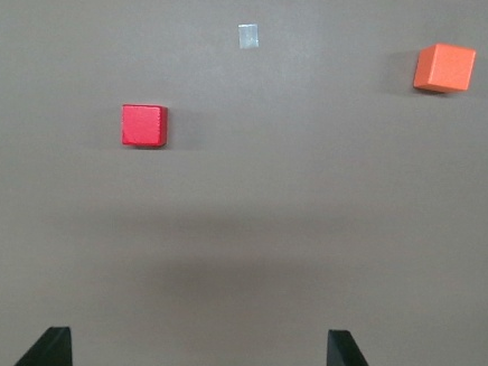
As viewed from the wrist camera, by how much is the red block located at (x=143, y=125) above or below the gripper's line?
Up by 9.0cm.
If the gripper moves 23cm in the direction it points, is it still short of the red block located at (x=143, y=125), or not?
Yes.
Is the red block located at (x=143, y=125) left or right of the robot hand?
Left.
